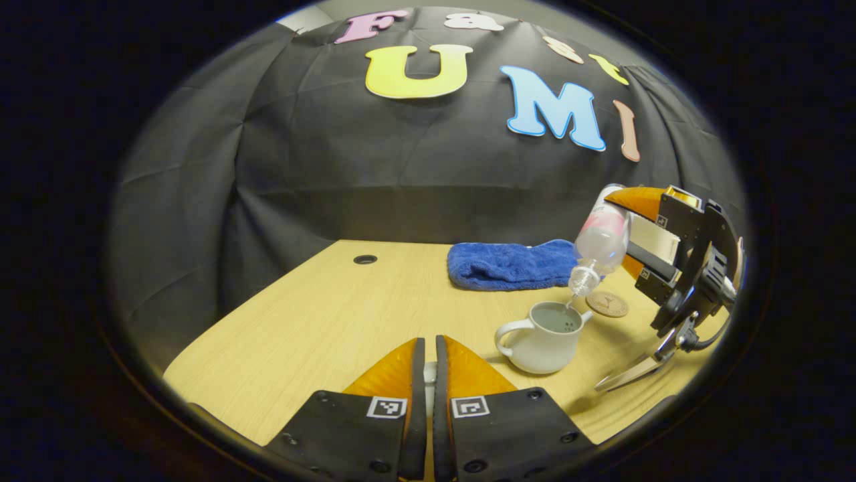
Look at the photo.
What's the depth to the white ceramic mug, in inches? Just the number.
6.7
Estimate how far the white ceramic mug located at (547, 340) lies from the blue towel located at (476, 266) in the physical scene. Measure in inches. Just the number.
9.2
